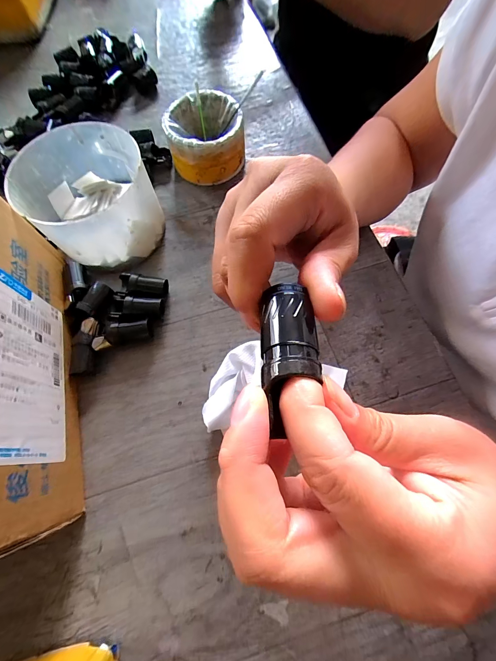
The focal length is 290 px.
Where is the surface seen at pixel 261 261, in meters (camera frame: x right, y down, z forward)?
(0.006, -0.028, 0.117)

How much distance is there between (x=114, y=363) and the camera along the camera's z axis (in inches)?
10.62

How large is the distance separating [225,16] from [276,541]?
66.7 cm

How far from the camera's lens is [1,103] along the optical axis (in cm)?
39.4

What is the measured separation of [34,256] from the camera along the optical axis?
24.9 cm

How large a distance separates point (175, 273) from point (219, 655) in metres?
0.303

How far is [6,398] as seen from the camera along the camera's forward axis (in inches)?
7.04

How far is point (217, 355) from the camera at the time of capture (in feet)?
0.880

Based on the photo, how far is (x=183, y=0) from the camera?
1.520ft

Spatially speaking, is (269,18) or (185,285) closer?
(185,285)

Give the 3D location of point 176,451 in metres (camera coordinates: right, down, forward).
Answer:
(-0.060, 0.101, 0.240)

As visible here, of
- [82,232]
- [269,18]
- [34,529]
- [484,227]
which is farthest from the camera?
[269,18]

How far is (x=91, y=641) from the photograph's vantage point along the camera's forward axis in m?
0.198

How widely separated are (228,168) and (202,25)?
0.998 ft

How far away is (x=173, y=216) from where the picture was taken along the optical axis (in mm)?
324

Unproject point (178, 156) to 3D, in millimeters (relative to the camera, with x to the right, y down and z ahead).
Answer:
(-76, -189, 312)

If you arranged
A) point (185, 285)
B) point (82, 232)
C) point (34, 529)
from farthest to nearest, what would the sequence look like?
point (185, 285), point (82, 232), point (34, 529)

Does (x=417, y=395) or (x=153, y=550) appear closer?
(x=153, y=550)

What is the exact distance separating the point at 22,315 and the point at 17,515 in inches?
5.14

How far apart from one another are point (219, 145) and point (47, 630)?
428mm

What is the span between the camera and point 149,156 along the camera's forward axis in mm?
338

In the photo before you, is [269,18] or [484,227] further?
[269,18]

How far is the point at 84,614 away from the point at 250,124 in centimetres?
50.4
